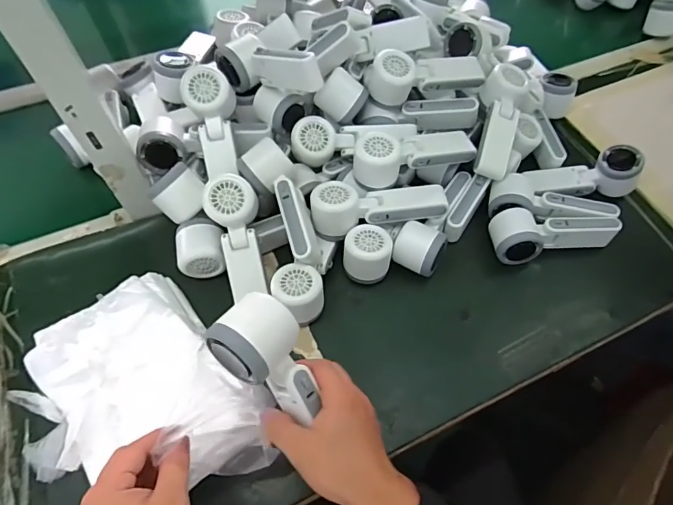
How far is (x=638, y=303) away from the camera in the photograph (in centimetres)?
52.2

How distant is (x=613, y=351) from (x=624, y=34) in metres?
0.665

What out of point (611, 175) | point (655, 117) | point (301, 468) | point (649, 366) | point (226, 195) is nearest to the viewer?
point (301, 468)

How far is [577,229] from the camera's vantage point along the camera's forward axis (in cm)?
55.3

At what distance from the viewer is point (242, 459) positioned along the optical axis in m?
0.422

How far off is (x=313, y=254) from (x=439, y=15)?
456 mm

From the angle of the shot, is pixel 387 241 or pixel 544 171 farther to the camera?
pixel 544 171

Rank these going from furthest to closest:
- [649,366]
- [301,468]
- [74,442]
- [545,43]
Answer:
[545,43]
[649,366]
[74,442]
[301,468]

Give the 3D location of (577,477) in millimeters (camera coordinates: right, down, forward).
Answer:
(451, 420, 782)

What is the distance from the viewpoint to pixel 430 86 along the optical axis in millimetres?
612

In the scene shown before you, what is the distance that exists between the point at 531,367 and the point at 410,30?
46.7cm

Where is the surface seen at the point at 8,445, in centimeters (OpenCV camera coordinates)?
(-32.9, 19.7, 47.8)

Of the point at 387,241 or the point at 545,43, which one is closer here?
the point at 387,241

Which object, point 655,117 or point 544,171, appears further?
point 655,117

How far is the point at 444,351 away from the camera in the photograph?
1.719ft

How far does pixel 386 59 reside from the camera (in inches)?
23.15

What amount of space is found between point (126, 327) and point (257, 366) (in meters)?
0.223

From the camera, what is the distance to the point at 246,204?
526mm

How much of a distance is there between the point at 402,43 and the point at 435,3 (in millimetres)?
168

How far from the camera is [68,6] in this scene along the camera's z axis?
1.034 m

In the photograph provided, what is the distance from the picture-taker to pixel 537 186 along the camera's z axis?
0.606 metres

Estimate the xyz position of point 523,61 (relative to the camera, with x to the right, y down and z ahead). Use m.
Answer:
(0.280, -0.281, 0.659)

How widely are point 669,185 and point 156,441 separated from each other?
734mm
